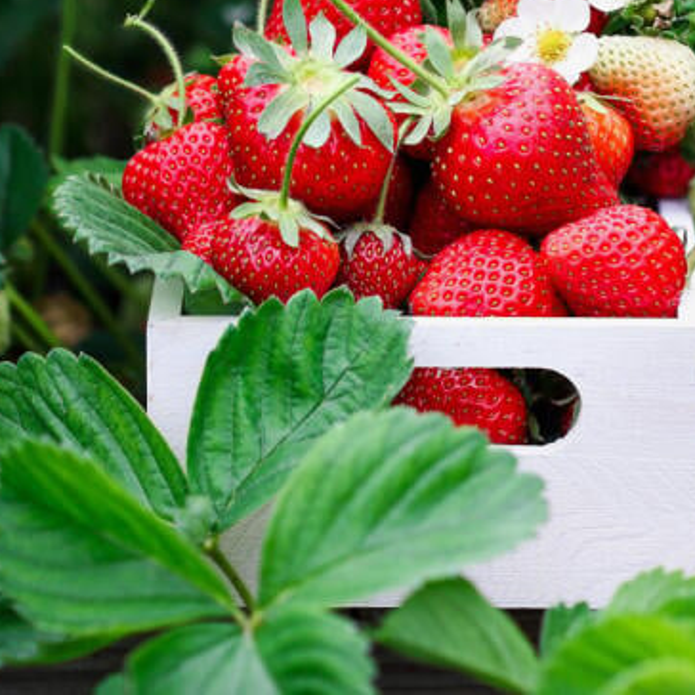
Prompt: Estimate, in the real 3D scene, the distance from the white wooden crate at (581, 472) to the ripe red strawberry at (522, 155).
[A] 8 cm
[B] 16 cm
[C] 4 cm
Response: A

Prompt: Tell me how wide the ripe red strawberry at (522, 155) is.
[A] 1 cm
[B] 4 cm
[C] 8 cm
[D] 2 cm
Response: B

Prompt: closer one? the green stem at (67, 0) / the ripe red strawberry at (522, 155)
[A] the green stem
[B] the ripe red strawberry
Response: B

